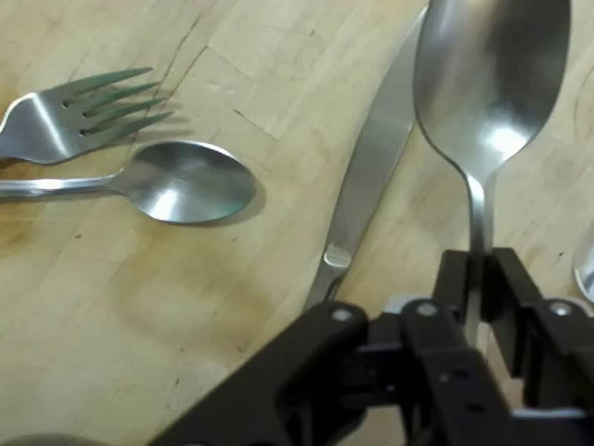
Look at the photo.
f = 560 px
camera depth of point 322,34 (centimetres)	24
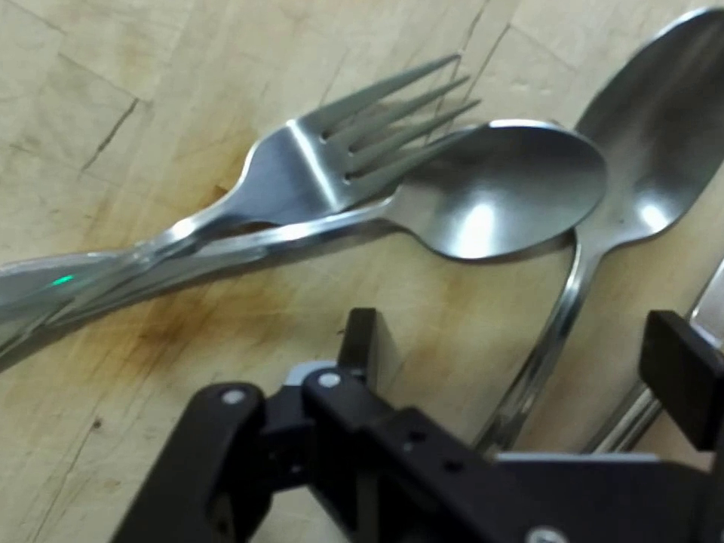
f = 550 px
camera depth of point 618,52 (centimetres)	15
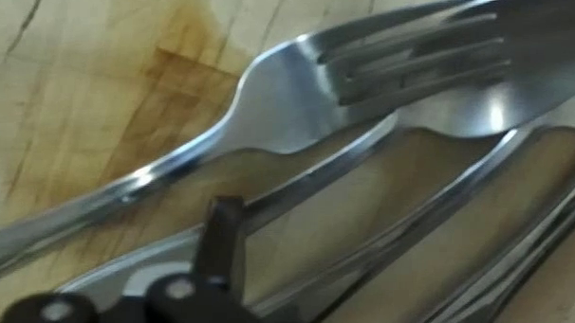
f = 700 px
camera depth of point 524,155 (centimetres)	19
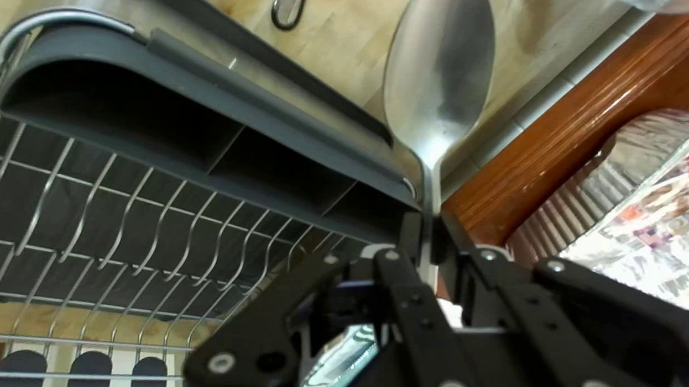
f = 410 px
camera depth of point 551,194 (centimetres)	37
